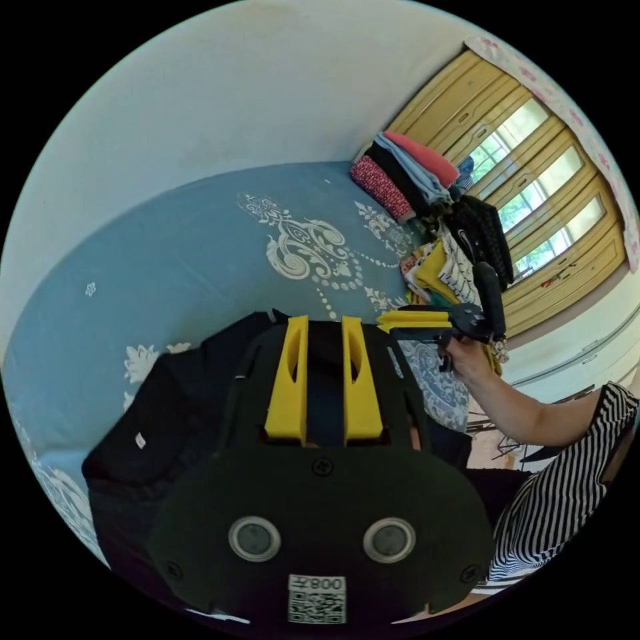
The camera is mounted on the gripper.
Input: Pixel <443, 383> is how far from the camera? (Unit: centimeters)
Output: Around 48.8 cm.
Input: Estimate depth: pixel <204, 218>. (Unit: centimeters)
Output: I'd say 33.5 cm.
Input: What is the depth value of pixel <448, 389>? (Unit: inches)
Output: Estimated at 19.4 in.
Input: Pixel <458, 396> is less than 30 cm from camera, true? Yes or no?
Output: No.
